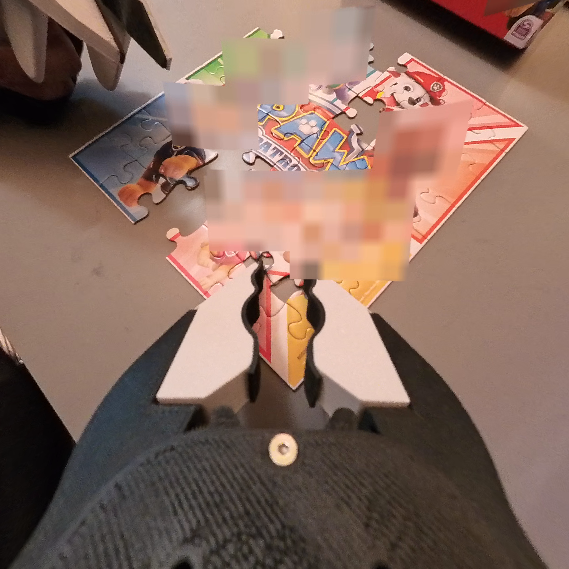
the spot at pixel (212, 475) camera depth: 4.6 cm
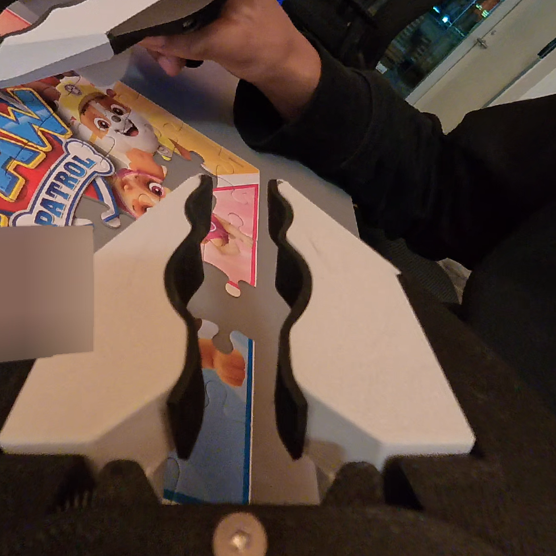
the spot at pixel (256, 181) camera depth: 31.8 cm
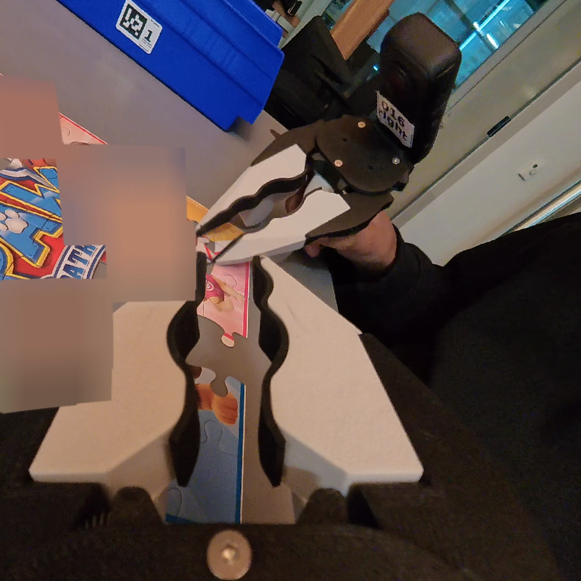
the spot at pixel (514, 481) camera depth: 25.1 cm
